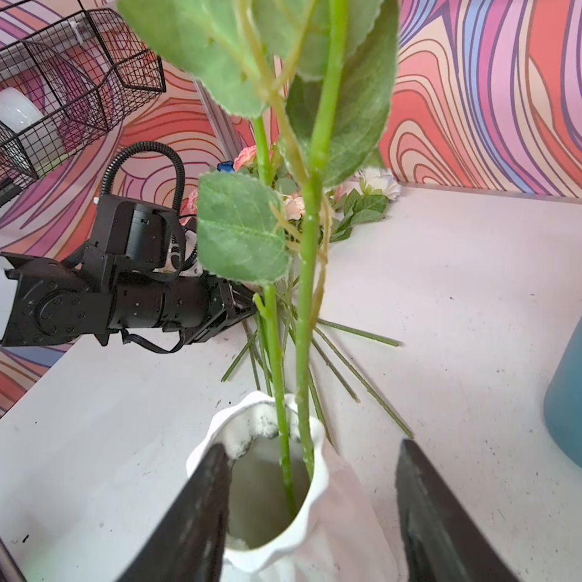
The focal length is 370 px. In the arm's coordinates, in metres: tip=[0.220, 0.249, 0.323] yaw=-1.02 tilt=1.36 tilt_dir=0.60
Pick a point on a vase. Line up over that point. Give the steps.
Vase: at (315, 492)
Where the gripper would land: below the image
Gap right in the image ≈ -0.017 m
Gap up in the image ≈ 0.021 m
Image right, in the arm's axes = (cos(yaw), sin(yaw)) = (cos(-1.02), sin(-1.02)) = (0.523, -0.852)
Image up, in the arm's axes = (-sin(yaw), cos(yaw)) = (0.852, 0.523)
Move = gap right × image right + gap up × image up = -0.017 × (0.523, -0.852) + 0.021 × (0.852, 0.523) = (0.009, 0.025) m
Target = tip + move = (0.220, 0.249) + (0.009, 0.025) = (0.229, 0.274) m
Distance to move = √(0.009² + 0.025²) = 0.027 m
Lined up already (within 0.02 m)? 0.027 ≥ 0.02, so no
